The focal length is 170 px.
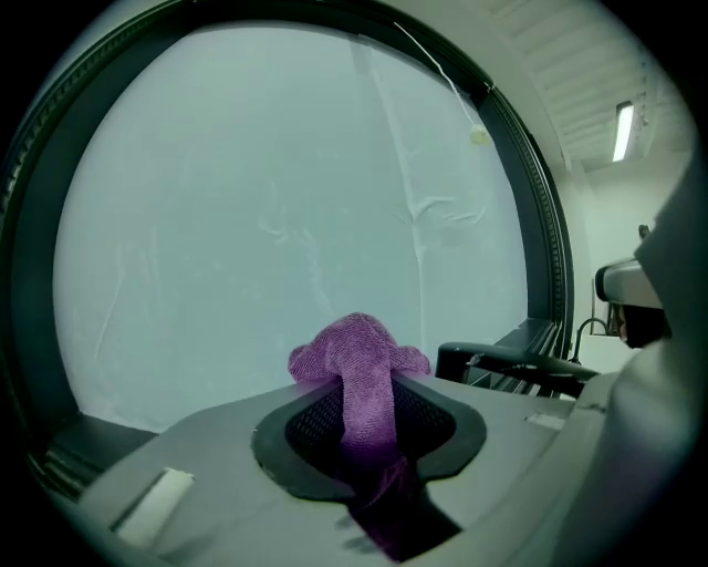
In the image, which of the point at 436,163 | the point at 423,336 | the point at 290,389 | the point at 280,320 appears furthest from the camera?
the point at 436,163

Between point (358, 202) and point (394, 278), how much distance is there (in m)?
0.07

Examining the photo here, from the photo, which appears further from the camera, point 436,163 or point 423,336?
point 436,163

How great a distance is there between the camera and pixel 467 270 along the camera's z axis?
19.1 centimetres

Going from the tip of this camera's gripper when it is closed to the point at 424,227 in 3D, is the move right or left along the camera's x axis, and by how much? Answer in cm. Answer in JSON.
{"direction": "right", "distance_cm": 6.4}

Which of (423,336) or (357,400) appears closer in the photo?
(357,400)

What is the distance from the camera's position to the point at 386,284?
0.14 m

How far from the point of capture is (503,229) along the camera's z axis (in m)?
0.25

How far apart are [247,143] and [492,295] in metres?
0.35

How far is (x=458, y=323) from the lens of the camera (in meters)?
0.18

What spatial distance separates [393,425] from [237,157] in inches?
8.98

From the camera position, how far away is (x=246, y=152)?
9.9 cm

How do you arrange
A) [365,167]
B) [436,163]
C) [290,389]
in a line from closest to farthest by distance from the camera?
1. [290,389]
2. [365,167]
3. [436,163]

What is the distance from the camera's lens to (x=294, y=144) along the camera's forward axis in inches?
4.48

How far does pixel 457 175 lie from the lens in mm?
196

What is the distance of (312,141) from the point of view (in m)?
0.12

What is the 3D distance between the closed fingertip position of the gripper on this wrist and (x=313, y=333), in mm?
43

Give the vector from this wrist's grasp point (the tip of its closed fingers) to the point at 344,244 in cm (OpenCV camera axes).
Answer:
(-1.7, -8.5, 2.0)

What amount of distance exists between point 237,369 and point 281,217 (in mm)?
114

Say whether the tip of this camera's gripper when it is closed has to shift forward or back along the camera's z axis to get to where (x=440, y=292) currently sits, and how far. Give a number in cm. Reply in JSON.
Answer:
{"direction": "forward", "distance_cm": 6.0}

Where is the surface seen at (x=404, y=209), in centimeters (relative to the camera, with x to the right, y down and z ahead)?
(4.8, -7.4, 15.4)

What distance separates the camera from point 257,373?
10.1cm

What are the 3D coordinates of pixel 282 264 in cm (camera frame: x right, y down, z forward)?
(-5.2, -1.4, 11.2)

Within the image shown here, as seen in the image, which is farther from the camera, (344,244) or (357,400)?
(344,244)

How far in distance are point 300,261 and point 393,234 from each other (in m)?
0.09

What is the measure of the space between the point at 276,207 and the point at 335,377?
0.12 metres

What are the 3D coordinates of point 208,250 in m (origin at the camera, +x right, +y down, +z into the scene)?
(-0.101, -0.023, 0.092)
